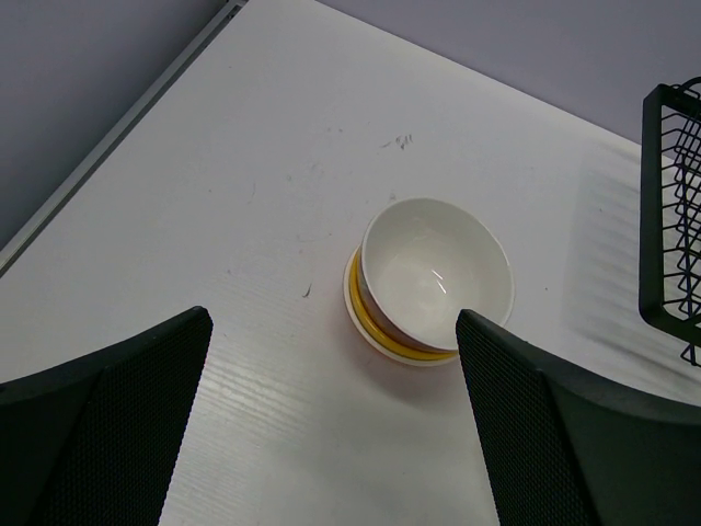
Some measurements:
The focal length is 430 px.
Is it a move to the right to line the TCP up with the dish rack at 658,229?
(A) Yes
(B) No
A
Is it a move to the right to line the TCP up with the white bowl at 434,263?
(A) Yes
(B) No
A
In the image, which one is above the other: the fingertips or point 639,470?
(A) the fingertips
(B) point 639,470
A
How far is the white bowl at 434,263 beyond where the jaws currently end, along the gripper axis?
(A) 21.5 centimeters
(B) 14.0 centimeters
B
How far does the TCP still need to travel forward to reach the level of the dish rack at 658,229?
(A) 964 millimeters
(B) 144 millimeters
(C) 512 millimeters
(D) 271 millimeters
B
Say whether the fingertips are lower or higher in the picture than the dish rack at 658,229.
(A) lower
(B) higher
A
